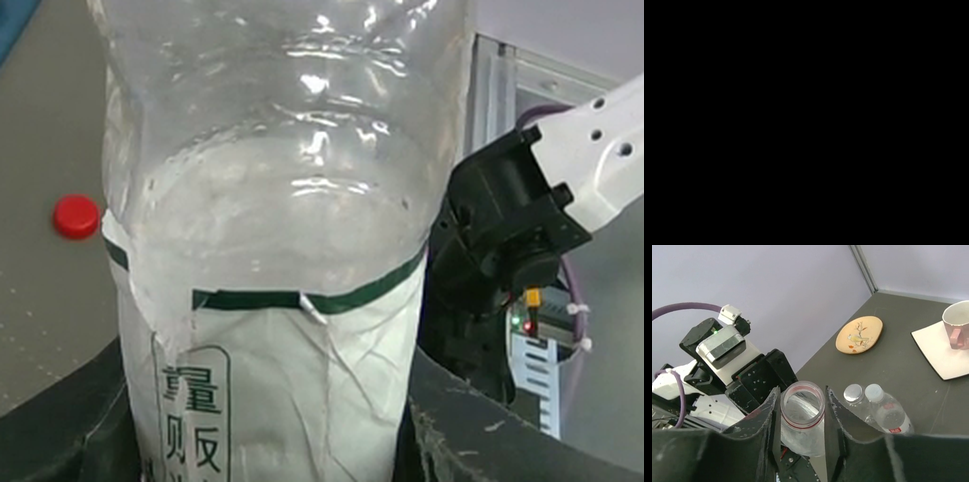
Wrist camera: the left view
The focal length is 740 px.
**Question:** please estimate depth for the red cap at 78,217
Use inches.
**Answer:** About 20.2 in.

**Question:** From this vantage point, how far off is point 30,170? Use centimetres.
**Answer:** Its depth is about 53.1 cm.

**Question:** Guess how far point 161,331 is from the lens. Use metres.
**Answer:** I'd estimate 0.080 m.

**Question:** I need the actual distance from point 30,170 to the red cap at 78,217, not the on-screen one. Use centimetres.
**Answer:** 5.8 cm or so.

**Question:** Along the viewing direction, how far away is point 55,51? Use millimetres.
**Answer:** Looks like 597 mm.

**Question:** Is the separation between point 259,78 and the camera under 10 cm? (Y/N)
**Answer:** Y

